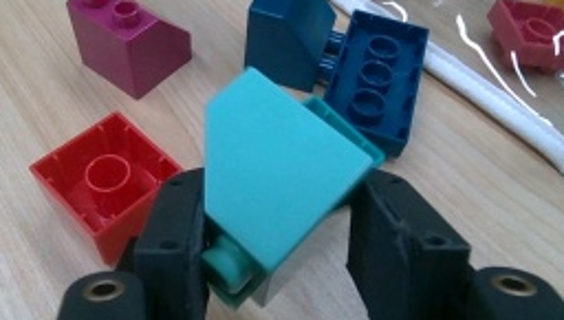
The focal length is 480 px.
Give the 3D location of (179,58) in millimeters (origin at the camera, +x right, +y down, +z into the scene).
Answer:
(-41, -40, 188)

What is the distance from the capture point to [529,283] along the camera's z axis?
6.9cm

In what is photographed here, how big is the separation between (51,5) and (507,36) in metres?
0.195

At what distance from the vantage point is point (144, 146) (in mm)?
140

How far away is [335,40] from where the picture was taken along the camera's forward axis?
0.195 m

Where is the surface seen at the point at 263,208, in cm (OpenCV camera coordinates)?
(-0.3, 0.8, 8.1)

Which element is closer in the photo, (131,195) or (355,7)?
(131,195)

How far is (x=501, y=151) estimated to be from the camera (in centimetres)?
18.5

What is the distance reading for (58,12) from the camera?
203 mm

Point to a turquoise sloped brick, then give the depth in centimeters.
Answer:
[276, 173], 8.4 centimeters

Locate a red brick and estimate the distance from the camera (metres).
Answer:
(104,177), 0.141 metres

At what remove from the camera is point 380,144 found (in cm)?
16.8

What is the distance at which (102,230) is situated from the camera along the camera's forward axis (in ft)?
0.406

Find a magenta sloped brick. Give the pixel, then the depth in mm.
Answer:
(126,36), 158 mm

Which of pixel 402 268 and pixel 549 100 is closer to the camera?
pixel 402 268

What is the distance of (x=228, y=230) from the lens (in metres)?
0.079

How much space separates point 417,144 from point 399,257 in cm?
11.4

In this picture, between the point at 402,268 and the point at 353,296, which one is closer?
the point at 402,268

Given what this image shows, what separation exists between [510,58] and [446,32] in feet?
0.098

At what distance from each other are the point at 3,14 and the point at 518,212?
219 millimetres
